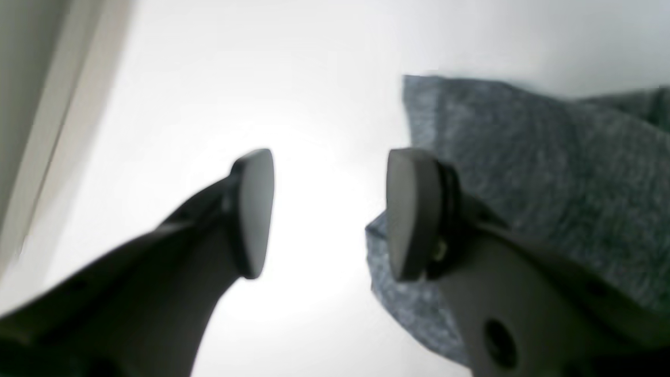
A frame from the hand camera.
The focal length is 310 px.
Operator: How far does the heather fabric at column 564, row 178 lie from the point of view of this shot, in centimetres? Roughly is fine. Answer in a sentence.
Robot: Seen from the camera, the heather fabric at column 564, row 178 lies at a depth of 18 cm.
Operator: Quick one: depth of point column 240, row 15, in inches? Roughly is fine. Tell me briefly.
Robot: Point column 240, row 15 is at a depth of 11 in.
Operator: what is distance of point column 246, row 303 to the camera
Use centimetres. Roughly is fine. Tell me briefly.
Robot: Point column 246, row 303 sits 28 cm from the camera.
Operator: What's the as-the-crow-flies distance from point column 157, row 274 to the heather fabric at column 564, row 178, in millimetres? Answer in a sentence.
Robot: The direct distance between point column 157, row 274 and the heather fabric at column 564, row 178 works out to 201 mm.
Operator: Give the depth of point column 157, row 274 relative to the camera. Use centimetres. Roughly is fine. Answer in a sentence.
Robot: From the viewpoint of this photo, point column 157, row 274 is 7 cm away.
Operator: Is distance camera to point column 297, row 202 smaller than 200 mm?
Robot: No.
